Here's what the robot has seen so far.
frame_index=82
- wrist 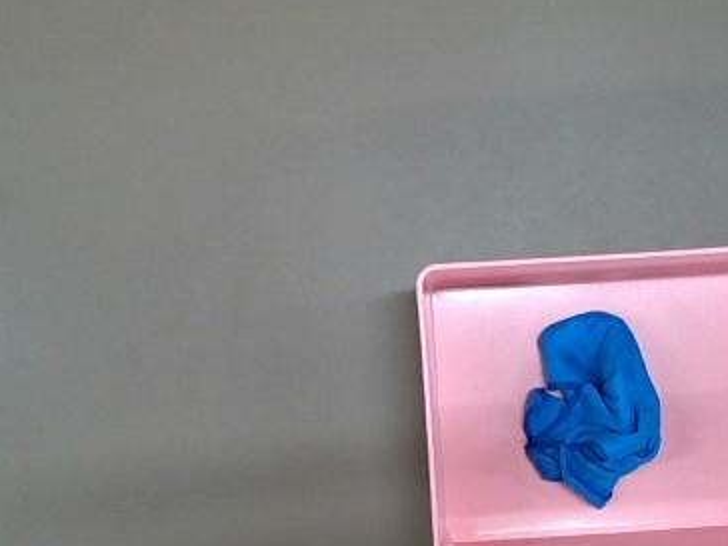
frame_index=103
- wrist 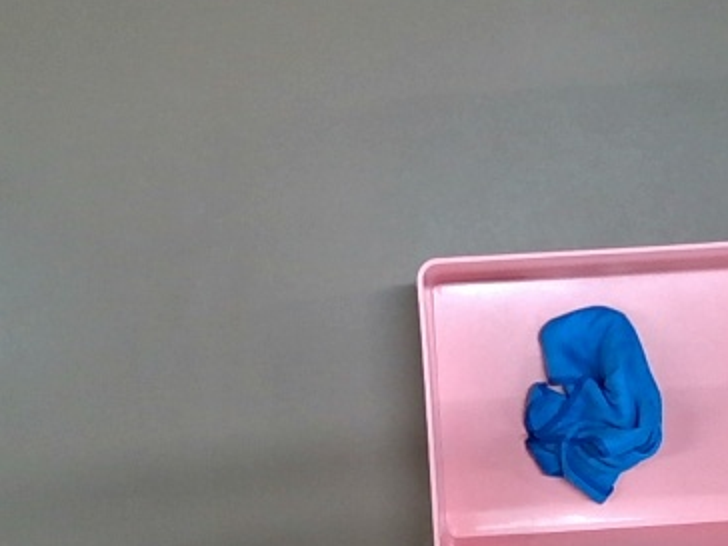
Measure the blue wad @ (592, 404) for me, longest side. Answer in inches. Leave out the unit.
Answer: 6.2
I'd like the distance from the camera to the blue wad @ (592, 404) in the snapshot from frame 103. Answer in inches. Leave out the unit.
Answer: 24.1
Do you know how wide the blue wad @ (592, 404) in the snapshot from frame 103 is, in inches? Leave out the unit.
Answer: 4.2
